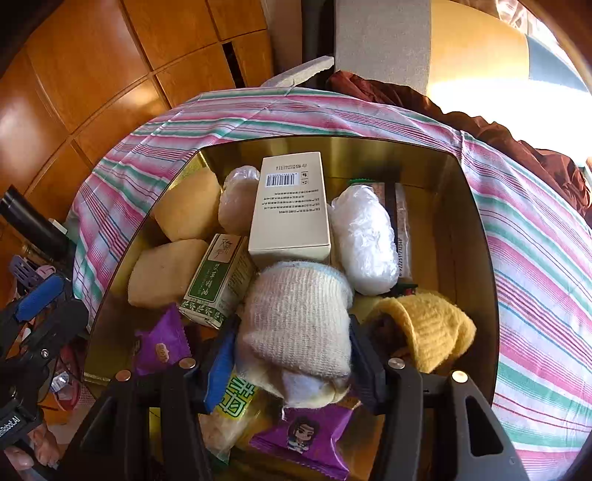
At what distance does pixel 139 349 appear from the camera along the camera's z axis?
0.435 ft

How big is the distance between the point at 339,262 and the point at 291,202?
0.053m

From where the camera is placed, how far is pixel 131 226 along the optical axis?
0.267 meters

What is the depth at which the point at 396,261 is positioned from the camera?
0.129m

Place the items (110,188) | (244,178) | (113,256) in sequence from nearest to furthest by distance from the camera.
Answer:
(244,178) → (113,256) → (110,188)

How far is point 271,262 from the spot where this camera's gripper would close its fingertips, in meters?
0.039

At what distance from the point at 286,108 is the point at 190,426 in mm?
444

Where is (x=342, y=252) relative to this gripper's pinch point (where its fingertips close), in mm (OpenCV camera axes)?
(29, -40, 0)

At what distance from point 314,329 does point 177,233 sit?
15.0 cm

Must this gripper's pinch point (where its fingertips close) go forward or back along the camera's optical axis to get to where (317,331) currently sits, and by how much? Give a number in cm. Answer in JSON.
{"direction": "back", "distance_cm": 3.9}

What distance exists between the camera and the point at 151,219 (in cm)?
19.0

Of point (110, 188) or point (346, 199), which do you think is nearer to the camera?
point (346, 199)

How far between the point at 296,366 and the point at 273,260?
7.3cm

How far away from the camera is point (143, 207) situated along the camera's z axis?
281 millimetres

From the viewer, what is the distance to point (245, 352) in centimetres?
9.2

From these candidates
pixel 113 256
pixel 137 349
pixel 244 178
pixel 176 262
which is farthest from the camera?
pixel 113 256

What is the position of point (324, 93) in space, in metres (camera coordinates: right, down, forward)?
(0.065, -0.318, 0.352)

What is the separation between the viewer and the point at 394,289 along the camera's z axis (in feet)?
0.457

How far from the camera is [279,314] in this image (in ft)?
0.319

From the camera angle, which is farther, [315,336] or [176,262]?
[176,262]

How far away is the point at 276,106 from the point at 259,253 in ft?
1.226

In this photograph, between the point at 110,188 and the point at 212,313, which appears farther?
the point at 110,188

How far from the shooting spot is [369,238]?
0.124 metres

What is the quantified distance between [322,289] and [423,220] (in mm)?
144

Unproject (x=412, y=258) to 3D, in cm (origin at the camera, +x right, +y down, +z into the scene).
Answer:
(10.2, 0.0, 17.1)

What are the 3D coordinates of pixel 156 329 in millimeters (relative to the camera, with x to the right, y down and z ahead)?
(-100, 53, 141)

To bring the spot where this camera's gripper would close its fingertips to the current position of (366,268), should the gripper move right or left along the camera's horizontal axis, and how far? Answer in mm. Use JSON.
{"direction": "right", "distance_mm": 41}
